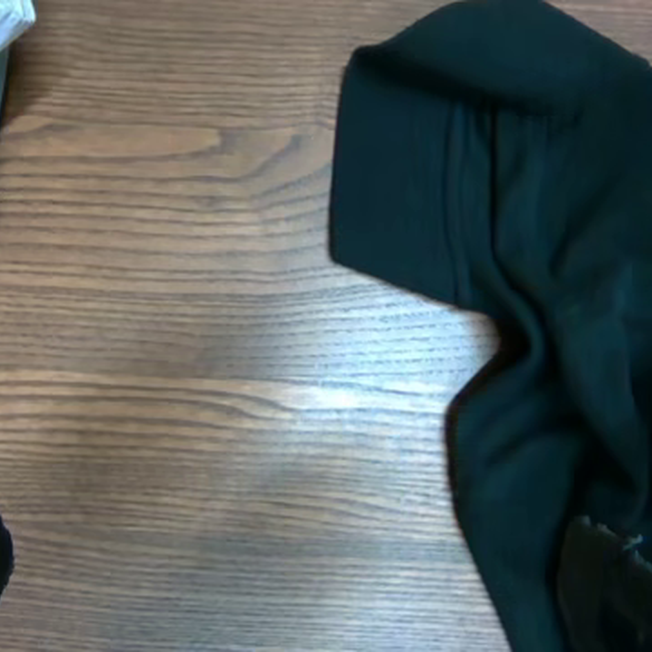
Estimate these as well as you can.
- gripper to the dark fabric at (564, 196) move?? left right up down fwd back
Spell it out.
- Fourteen centimetres right, then zero centimetres up, then twenty-one centimetres forward.
